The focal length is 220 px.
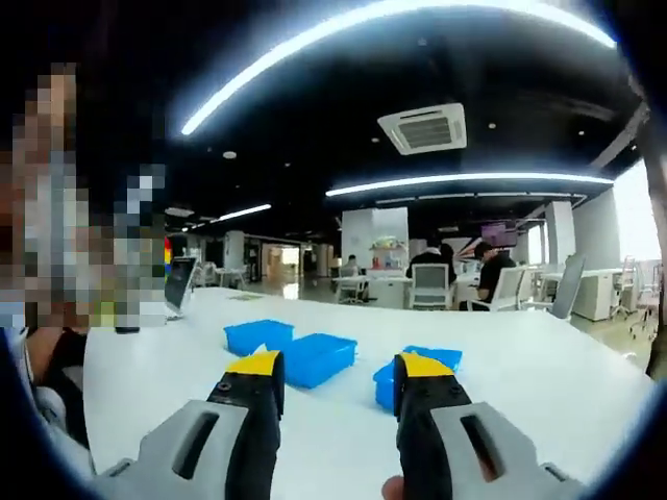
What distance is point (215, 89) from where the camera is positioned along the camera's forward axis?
4.997 feet

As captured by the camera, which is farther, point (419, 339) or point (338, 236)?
point (338, 236)

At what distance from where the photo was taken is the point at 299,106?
200.8 cm

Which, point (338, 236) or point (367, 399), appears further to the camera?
point (338, 236)

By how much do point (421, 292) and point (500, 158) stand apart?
238.2 cm

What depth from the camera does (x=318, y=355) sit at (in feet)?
1.690

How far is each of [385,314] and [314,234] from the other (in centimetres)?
392.2

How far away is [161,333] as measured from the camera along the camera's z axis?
1.639 feet

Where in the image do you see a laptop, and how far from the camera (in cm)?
(179, 283), 77.5 cm

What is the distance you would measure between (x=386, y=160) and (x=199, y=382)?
3.383 m

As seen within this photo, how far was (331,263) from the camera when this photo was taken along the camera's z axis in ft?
15.455

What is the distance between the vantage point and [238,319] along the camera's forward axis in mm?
829

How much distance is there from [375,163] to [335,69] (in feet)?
6.079

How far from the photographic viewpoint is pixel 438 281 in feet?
7.867

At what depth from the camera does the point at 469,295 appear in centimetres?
240.2

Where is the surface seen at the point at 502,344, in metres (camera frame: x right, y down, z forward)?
(0.472, 0.267, 0.461)

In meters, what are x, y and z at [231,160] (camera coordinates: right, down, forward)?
(-1.726, -1.468, 3.065)

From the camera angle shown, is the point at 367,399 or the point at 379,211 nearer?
the point at 367,399
